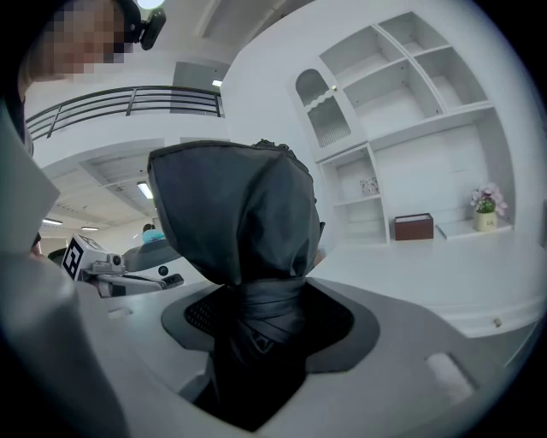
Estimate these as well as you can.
* **camera range to the spot at (x=208, y=201):** 2.5 inches.
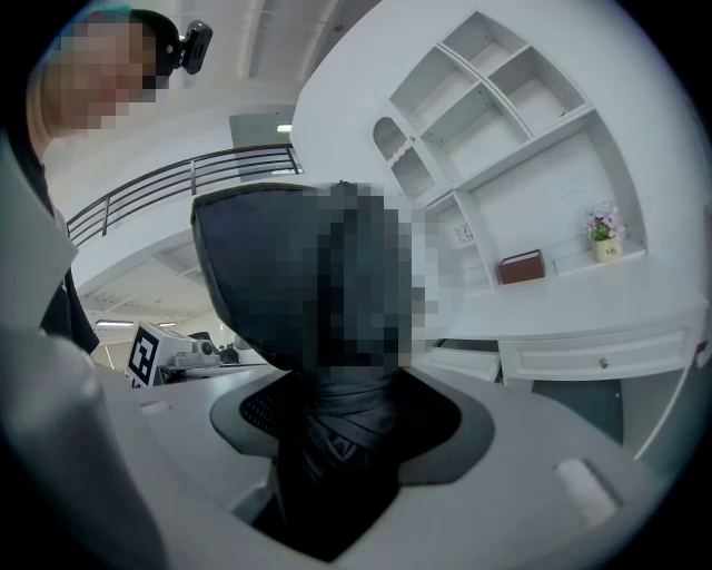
* **camera range to the spot at (x=275, y=175):** 86.6 inches.
